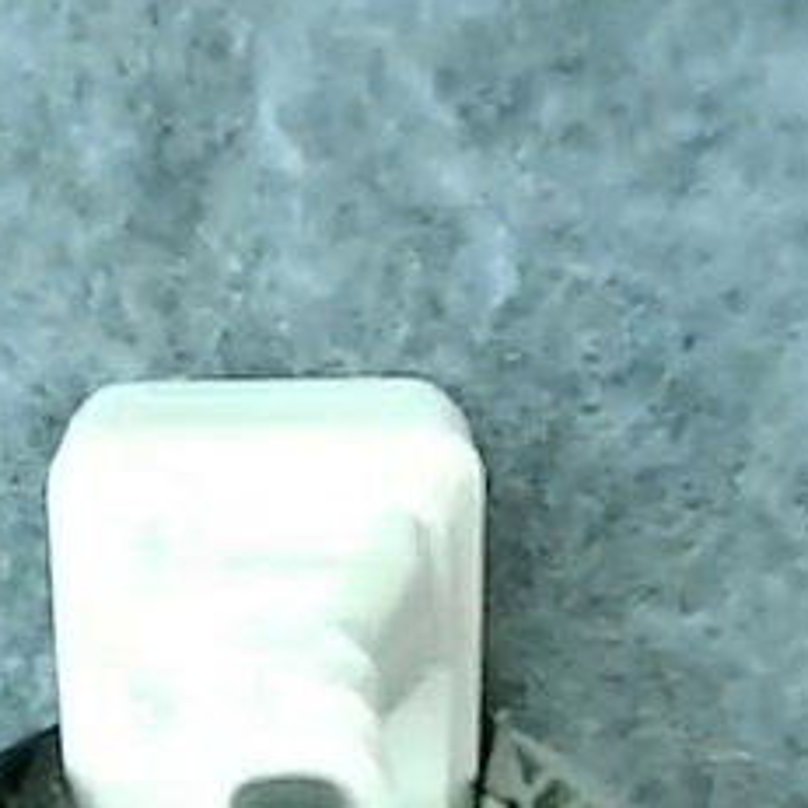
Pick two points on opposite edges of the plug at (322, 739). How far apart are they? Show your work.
Physical span ≈ 3.1 cm
Opposite edges: (64, 739), (480, 739)
Span in the image = 480 - 64 = 416 px
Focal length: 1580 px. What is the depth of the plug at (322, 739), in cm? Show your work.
Distance = focal length × physical span / span in the image = 1580 × 3.1 / 416 = 11.8 cm
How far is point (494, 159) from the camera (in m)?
0.11
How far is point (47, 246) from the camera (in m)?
0.12
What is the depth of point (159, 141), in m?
0.12
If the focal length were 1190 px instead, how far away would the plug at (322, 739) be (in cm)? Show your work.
Distance = focal length × physical span / span in the image = 1190 × 3.1 / 416 = 8.9 cm
